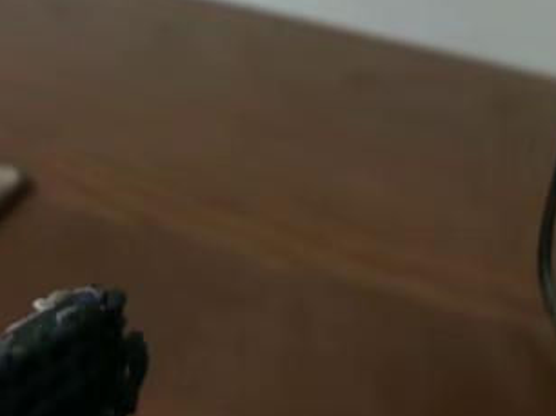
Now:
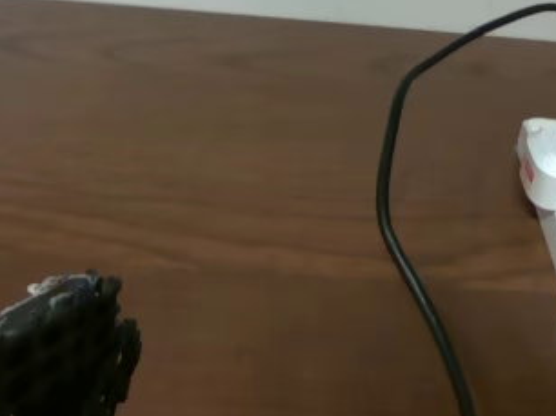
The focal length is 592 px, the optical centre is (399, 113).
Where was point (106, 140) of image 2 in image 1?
[242, 137]
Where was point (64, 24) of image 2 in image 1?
[211, 21]
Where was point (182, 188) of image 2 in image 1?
[309, 195]
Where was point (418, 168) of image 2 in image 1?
[536, 215]
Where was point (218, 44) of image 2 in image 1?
[349, 60]
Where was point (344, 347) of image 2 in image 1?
[454, 385]
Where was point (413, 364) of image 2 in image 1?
out of view
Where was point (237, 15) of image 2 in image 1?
[367, 34]
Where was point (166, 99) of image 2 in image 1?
[298, 106]
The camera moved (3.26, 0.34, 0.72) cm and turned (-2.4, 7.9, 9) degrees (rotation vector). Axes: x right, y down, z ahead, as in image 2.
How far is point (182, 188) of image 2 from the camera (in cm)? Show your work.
In image 1: (309, 195)
Lens distortion: small
Corrected for the turn = (309, 195) rotated by (2.4, -7.9, -9) degrees = (237, 192)
Shift in x = 237 − 182 = 55 px
Pixels from centre = 237 − 399 = -162 px
Depth = (focal length × move right − pixels from centre × move ahead) / shift = (592 × 3.26 − (-162) × 0.72) / 55 = (1929.92 − (-116.64)) / 55 = 2046.56 / 55 = 37.2 cm
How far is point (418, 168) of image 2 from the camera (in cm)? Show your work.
In image 1: (536, 215)
Lens distortion: small
Corrected for the turn = (536, 215) rotated by (2.4, -7.9, -9) degrees = (464, 172)
Shift in x = 464 − 418 = 46 px
Pixels from centre = 464 − 399 = 65 px
Depth = (focal length × move right − pixels from centre × move ahead) / shift = (592 × 3.26 − 65 × 0.72) / 46 = (1929.92 − 46.8) / 46 = 1883.12 / 46 = 40.9 cm
